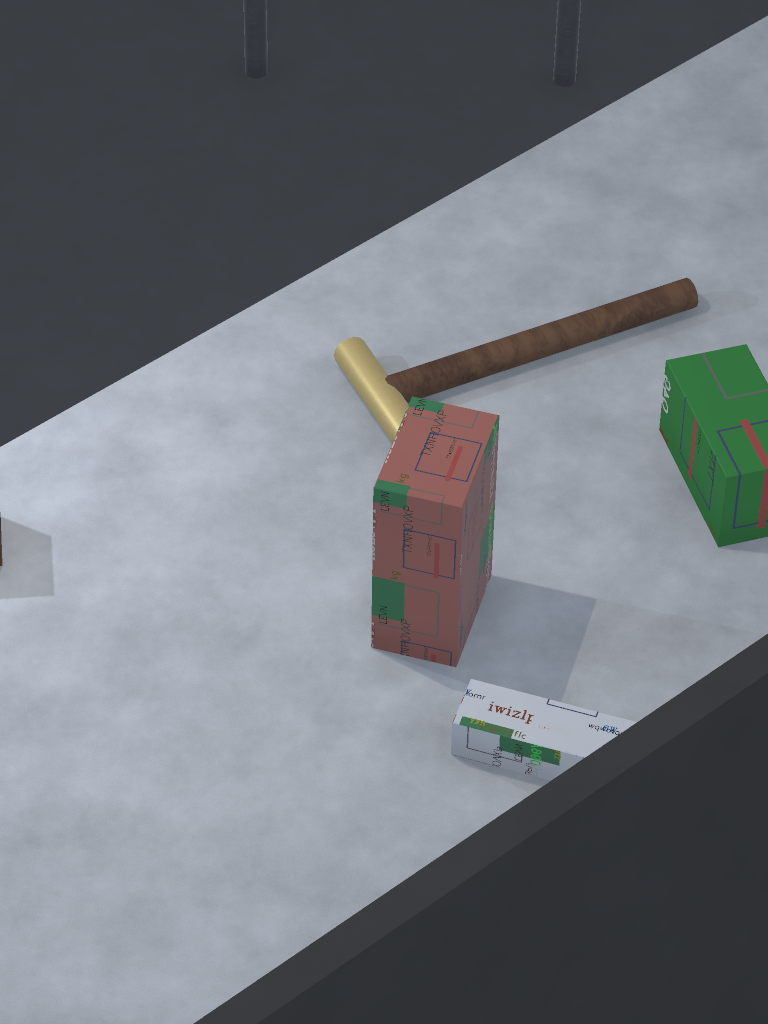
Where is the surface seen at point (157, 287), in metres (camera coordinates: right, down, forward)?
(-0.261, -0.259, 3.957)

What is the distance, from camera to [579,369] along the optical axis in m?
2.671

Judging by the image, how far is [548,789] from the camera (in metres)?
1.774

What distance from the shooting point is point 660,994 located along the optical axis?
1978mm

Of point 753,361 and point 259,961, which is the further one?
point 753,361

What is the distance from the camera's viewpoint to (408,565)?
239.3 cm

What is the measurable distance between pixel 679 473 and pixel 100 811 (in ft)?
1.751

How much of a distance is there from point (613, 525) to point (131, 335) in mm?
1437

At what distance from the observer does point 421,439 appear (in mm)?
2380

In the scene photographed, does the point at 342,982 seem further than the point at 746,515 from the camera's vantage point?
No

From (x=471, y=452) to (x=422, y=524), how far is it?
6.2cm

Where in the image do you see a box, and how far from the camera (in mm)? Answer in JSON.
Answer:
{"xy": [720, 438], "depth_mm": 2513}

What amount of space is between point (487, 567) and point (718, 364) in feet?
0.798

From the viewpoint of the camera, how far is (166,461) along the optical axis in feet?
8.516

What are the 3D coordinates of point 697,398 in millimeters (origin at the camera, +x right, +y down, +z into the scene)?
(232, -84, 2542)

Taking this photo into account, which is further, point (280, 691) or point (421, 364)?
point (421, 364)

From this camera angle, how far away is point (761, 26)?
297.3 cm

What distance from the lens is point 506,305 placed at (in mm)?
2721
